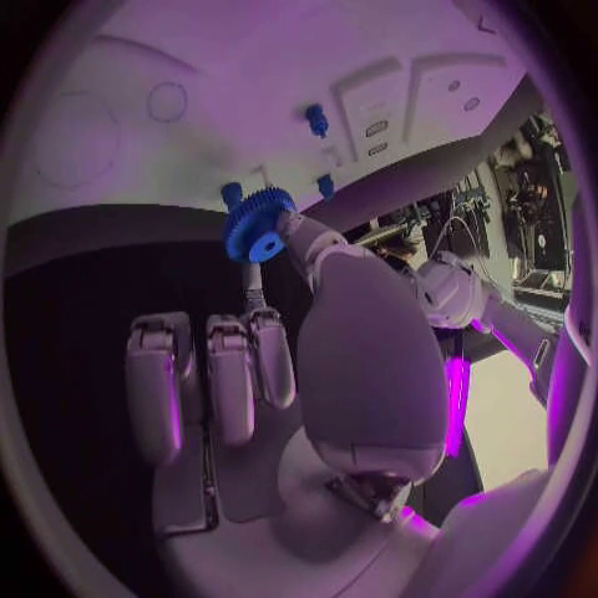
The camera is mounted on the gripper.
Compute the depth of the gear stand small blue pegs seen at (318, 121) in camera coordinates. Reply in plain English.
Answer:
The z-distance from the camera to the gear stand small blue pegs seen at (318, 121) is 9.5 centimeters.
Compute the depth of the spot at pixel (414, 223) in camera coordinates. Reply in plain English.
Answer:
The z-distance from the camera to the spot at pixel (414, 223) is 109.2 centimeters.
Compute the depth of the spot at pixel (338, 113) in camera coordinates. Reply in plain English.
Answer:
The z-distance from the camera to the spot at pixel (338, 113) is 10.2 centimeters.
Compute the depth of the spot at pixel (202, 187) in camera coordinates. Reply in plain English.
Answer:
The z-distance from the camera to the spot at pixel (202, 187) is 13.0 centimeters.
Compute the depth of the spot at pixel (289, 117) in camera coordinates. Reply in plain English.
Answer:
The z-distance from the camera to the spot at pixel (289, 117) is 9.8 centimeters.
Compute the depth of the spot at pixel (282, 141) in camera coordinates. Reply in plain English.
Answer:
The z-distance from the camera to the spot at pixel (282, 141) is 11.9 centimeters.
